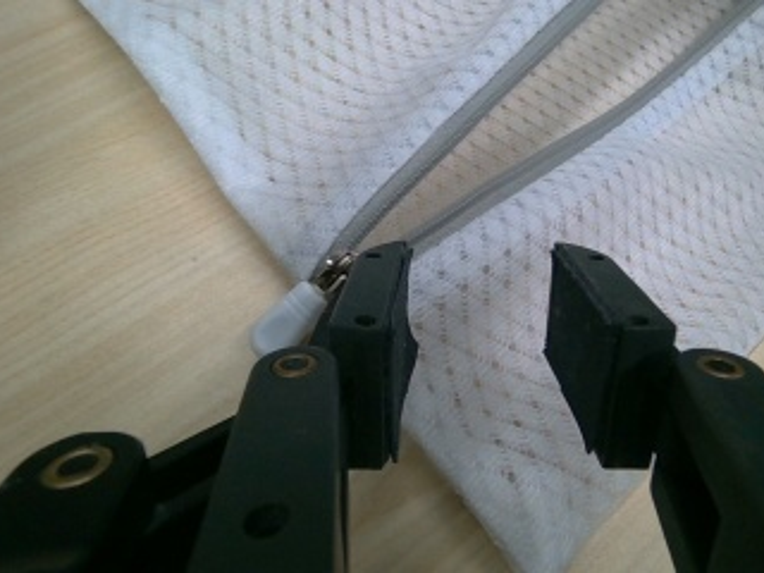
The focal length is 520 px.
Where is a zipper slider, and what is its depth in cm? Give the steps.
Location: (287, 323)
Opposite edges: (257, 353), (354, 257)
Size in pixels = √((354 - 257)² + (353 - 257)²) = 136 px
Real size ≈ 3.0 cm
Distance = focal length · real size / size in pixels = 520 · 3.0 / 136 = 11.5 cm
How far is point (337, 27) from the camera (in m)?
0.153
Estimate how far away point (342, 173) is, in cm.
13.2
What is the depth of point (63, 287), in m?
0.117
